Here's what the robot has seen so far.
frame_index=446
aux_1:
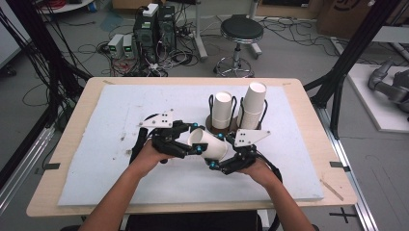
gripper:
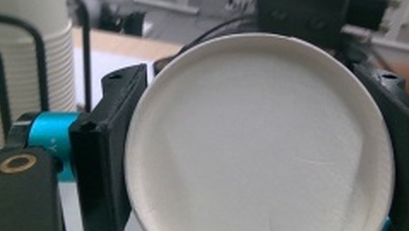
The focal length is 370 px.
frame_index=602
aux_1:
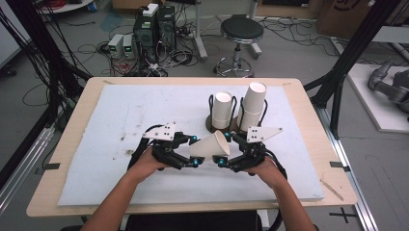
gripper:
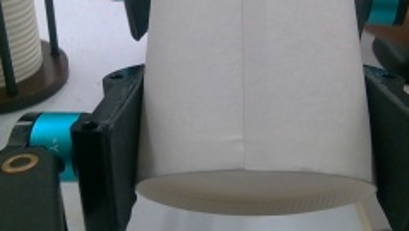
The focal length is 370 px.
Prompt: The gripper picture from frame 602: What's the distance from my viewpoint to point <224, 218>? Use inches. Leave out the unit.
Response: 8.8

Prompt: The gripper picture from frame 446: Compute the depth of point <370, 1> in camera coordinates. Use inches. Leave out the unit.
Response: 6.2

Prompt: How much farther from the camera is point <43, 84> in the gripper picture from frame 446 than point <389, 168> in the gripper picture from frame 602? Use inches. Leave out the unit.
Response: 7.3

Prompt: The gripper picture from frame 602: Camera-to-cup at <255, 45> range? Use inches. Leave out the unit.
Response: 3.1

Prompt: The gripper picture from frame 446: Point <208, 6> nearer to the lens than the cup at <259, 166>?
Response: no

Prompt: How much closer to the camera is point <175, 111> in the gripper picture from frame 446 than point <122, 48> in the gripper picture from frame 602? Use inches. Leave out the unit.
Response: 11.2

